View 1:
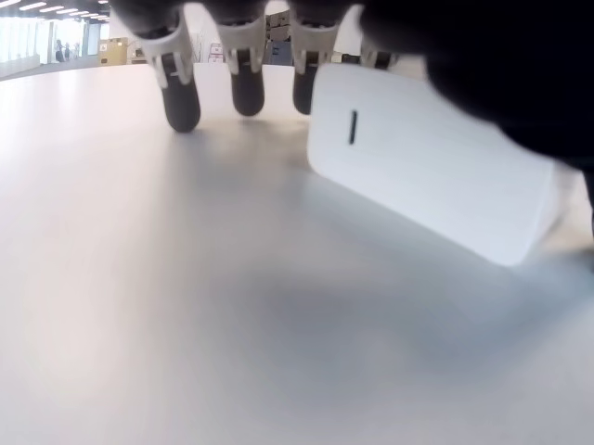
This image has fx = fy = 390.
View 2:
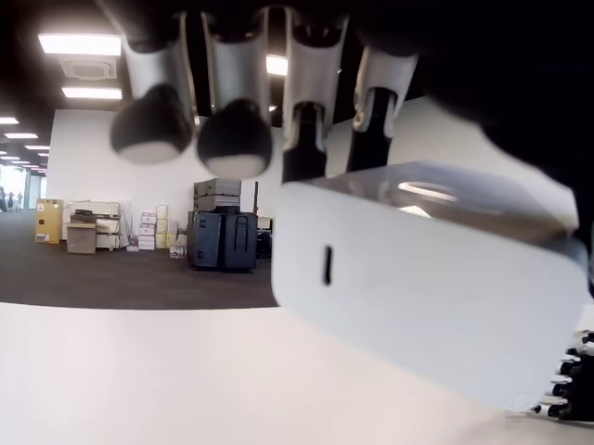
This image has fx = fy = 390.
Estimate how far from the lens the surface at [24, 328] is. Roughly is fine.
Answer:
39 cm from the camera.
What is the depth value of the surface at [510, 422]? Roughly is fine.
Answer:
Looks like 26 cm.
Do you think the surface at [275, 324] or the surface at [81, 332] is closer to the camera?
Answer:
Looks like the surface at [81, 332].
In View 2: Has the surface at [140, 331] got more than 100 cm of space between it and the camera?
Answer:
No
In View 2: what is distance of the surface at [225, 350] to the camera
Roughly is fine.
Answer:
About 45 cm from the camera.
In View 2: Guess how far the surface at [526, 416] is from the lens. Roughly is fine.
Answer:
Maybe 26 cm.
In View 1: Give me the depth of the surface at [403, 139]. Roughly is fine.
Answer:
It's 7 cm away.
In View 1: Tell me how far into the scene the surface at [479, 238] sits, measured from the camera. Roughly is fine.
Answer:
Its depth is about 6 cm.
